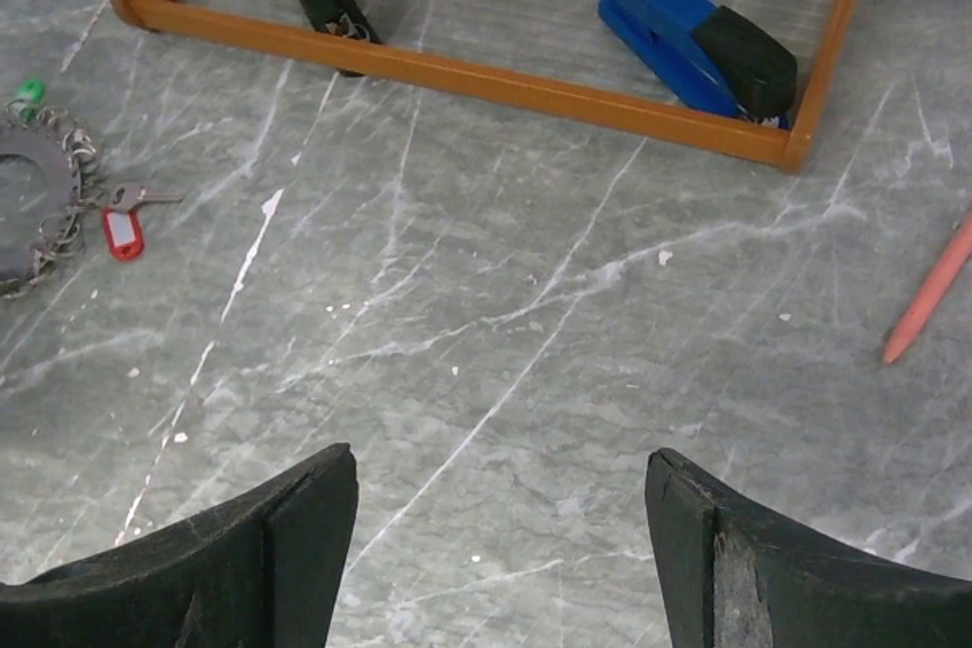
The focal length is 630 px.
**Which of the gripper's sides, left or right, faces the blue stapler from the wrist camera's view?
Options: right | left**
right

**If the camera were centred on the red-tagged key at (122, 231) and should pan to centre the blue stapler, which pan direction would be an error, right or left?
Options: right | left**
left

